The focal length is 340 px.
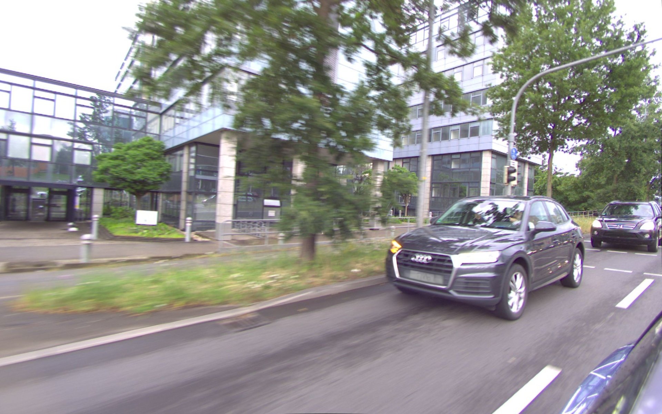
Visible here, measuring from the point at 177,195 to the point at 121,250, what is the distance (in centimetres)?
1340

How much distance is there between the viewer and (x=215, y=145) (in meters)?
24.7

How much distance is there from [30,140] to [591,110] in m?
35.8

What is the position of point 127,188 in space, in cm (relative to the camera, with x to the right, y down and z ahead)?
(-1288, -92, 2215)

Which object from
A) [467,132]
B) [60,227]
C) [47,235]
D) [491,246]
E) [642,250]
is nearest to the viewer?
[491,246]

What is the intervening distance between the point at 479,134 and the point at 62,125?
3941 centimetres

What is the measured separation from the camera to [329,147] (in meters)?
6.69

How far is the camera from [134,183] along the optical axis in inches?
920

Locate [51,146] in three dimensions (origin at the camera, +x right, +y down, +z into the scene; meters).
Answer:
(-20.92, -4.13, 26.08)

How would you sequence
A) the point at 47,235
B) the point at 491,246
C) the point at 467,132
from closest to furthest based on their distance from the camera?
the point at 491,246 < the point at 47,235 < the point at 467,132

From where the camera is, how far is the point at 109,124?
2830cm

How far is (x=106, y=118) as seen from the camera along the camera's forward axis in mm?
28159

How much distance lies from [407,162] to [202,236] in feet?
109

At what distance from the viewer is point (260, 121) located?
6.33 meters

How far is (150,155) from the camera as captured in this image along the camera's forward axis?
22361mm

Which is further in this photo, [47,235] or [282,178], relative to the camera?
[47,235]

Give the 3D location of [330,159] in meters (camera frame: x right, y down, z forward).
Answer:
(0.07, -0.82, 6.60)

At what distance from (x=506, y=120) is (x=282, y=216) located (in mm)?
15613

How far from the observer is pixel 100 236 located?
62.8 ft

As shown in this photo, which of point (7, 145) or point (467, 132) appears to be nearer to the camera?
point (7, 145)

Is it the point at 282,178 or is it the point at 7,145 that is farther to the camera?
the point at 7,145

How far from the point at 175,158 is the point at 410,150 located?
97.9ft

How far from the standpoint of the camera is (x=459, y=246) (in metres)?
4.50
